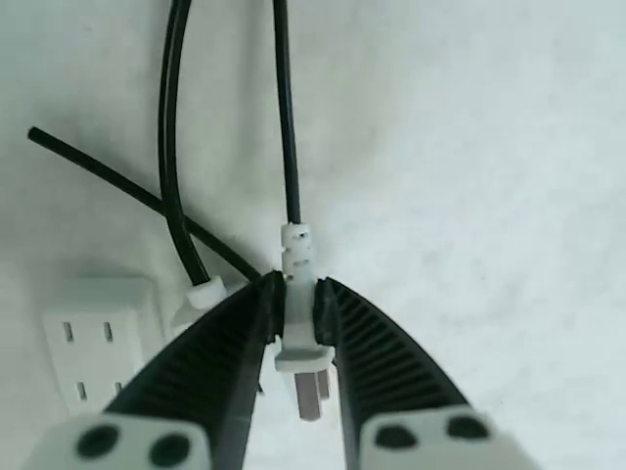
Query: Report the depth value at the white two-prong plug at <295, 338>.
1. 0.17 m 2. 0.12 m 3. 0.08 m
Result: 2
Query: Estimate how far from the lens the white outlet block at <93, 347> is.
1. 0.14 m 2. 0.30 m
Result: 1
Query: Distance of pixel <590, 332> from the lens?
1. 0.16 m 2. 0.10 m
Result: 1
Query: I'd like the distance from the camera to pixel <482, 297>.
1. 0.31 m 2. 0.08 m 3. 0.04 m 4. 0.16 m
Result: 4
